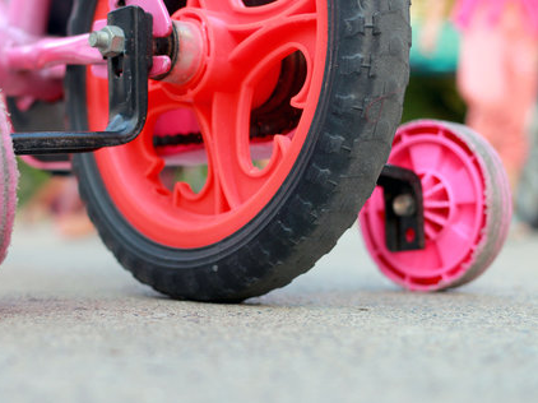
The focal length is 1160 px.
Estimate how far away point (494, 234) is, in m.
0.701
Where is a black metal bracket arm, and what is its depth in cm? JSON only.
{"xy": [119, 95], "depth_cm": 63.5}
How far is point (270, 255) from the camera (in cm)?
60.7
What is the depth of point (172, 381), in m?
0.459
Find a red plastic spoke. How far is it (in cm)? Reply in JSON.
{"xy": [230, 151], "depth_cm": 66.3}
